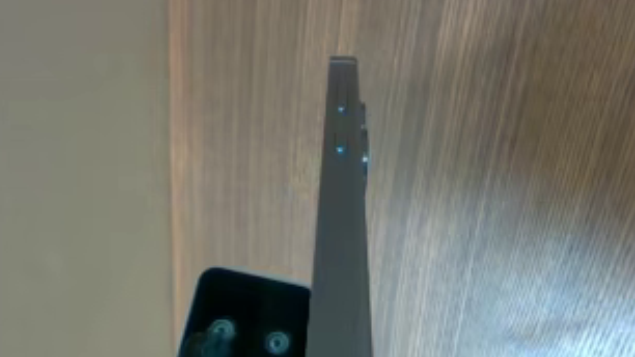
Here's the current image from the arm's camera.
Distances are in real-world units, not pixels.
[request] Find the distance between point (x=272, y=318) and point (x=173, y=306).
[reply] 0.43 m
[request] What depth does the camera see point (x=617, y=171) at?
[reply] 0.29 m
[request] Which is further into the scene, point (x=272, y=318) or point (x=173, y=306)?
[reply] point (x=173, y=306)
